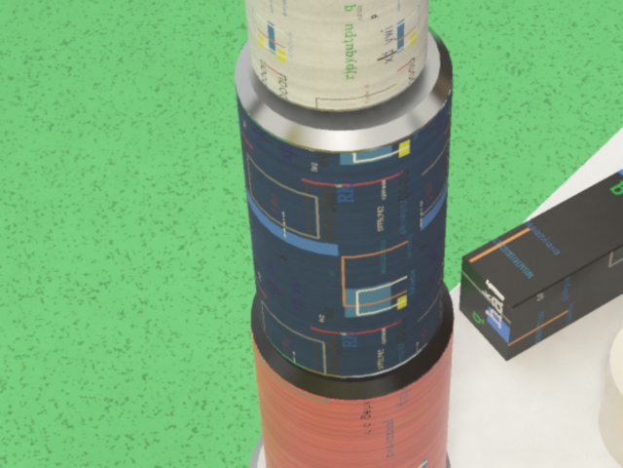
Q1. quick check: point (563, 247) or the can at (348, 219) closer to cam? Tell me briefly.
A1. The can at (348, 219) is closer.

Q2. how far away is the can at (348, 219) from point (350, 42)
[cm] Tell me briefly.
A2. I get 6.6 centimeters.

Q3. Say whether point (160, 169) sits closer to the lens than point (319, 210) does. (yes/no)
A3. No.

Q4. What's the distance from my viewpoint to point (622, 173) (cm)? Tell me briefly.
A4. Maybe 73.3 centimeters.

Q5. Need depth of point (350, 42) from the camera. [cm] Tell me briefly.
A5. Looks like 42.3 centimeters.

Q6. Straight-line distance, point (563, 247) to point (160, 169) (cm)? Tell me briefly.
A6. 112.4 centimeters or so.

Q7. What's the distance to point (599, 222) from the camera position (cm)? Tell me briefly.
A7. The camera is 71.3 centimeters from point (599, 222).

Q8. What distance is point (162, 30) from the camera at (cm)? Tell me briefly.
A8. Close to 194.1 centimeters.

